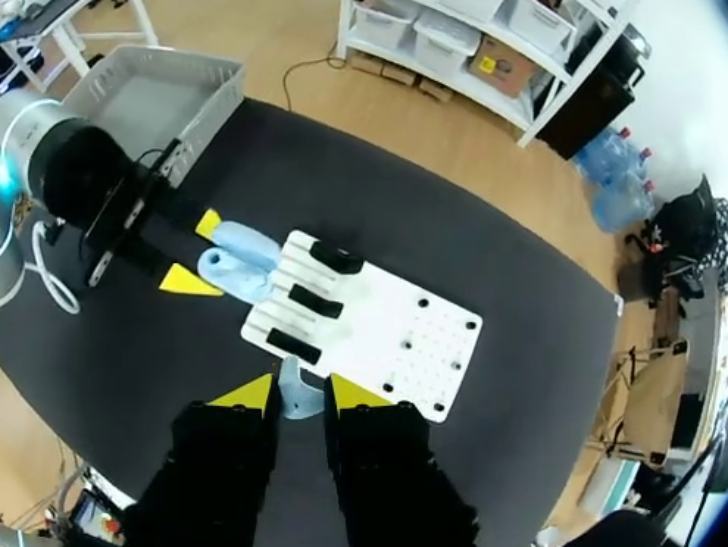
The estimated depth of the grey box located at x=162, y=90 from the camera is 42.6 centimeters.
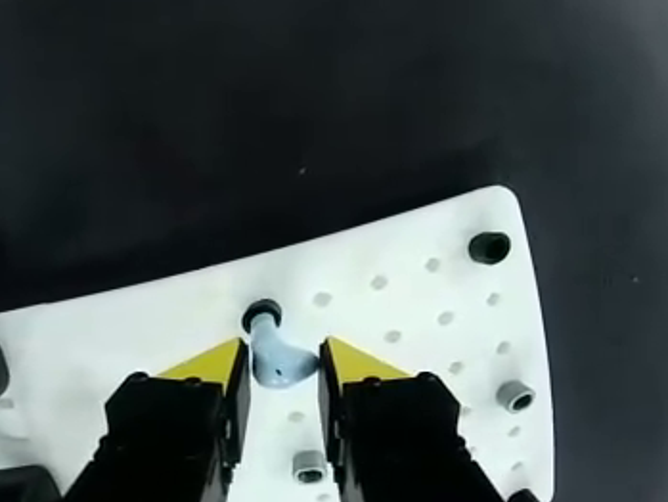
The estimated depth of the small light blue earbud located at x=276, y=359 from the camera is 10.1 centimeters.
